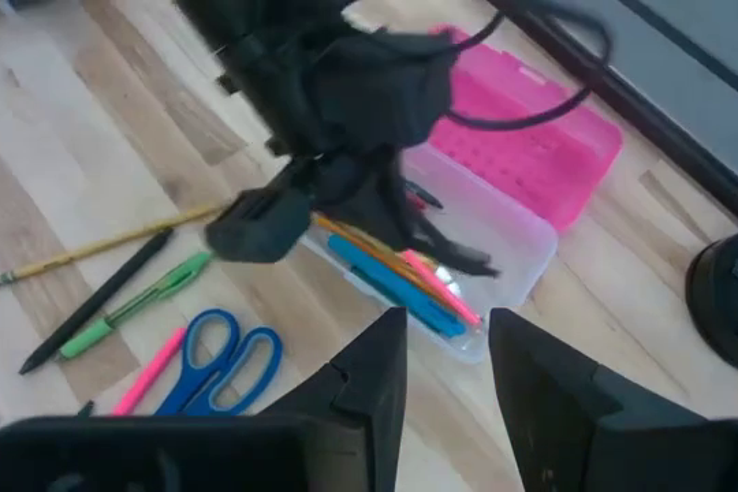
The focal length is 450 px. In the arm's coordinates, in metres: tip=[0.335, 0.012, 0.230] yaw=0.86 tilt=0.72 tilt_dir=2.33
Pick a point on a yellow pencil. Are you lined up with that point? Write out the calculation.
Yellow pencil: at (12, 275)
Where the gripper would land if lowered vertically: (393, 385)
Gap right in the picture: about -0.302 m
Gap up in the picture: about 0.081 m
Picture right, in the arm's axes = (cos(yaw), sin(yaw)) = (cos(0.86), sin(0.86)) = (0.652, 0.758)
Picture up, in the arm's axes = (-sin(yaw), cos(yaw)) = (-0.758, 0.652)
Move = gap right * picture right + gap up * picture up = -0.302 * (0.652, 0.758) + 0.081 * (-0.758, 0.652) = (-0.258, -0.176) m
Target = tip + move = (0.335, 0.012) + (-0.258, -0.176) = (0.077, -0.164) m
Length of the move = sqrt((-0.258)^2 + (-0.176)^2) = 0.312 m
Lined up (within 0.02 m)? 0.312 >= 0.02, so no
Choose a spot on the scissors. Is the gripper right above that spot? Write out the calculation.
Scissors: at (204, 380)
Where the gripper would land if lowered vertically: (393, 385)
Gap right in the picture: about -0.139 m
Gap up in the picture: about 0.003 m
Picture right, in the arm's axes = (cos(yaw), sin(yaw)) = (cos(0.86), sin(0.86)) = (0.652, 0.758)
Picture up, in the arm's axes = (-sin(yaw), cos(yaw)) = (-0.758, 0.652)
Move = gap right * picture right + gap up * picture up = -0.139 * (0.652, 0.758) + 0.003 * (-0.758, 0.652) = (-0.093, -0.103) m
Target = tip + move = (0.335, 0.012) + (-0.093, -0.103) = (0.242, -0.091) m
Length of the move = sqrt((-0.093)^2 + (-0.103)^2) = 0.139 m
Lined up (within 0.02 m)? 0.139 >= 0.02, so no
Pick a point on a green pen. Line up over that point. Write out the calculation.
Green pen: at (185, 272)
Where the gripper would land if lowered vertically: (393, 385)
Gap right in the picture: about -0.168 m
Gap up in the picture: about 0.085 m
Picture right, in the arm's axes = (cos(yaw), sin(yaw)) = (cos(0.86), sin(0.86)) = (0.652, 0.758)
Picture up, in the arm's axes = (-sin(yaw), cos(yaw)) = (-0.758, 0.652)
Move = gap right * picture right + gap up * picture up = -0.168 * (0.652, 0.758) + 0.085 * (-0.758, 0.652) = (-0.174, -0.072) m
Target = tip + move = (0.335, 0.012) + (-0.174, -0.072) = (0.161, -0.060) m
Length of the move = sqrt((-0.174)^2 + (-0.072)^2) = 0.188 m
Lined up before moving (within 0.02 m)? 0.188 >= 0.02, so no
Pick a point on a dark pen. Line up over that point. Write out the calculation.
Dark pen: at (94, 302)
Where the gripper would land if lowered vertically: (393, 385)
Gap right in the picture: about -0.232 m
Gap up in the picture: about 0.059 m
Picture right, in the arm's axes = (cos(yaw), sin(yaw)) = (cos(0.86), sin(0.86)) = (0.652, 0.758)
Picture up, in the arm's axes = (-sin(yaw), cos(yaw)) = (-0.758, 0.652)
Move = gap right * picture right + gap up * picture up = -0.232 * (0.652, 0.758) + 0.059 * (-0.758, 0.652) = (-0.196, -0.137) m
Target = tip + move = (0.335, 0.012) + (-0.196, -0.137) = (0.139, -0.125) m
Length of the move = sqrt((-0.196)^2 + (-0.137)^2) = 0.239 m
Lined up before moving (within 0.02 m)? 0.239 >= 0.02, so no
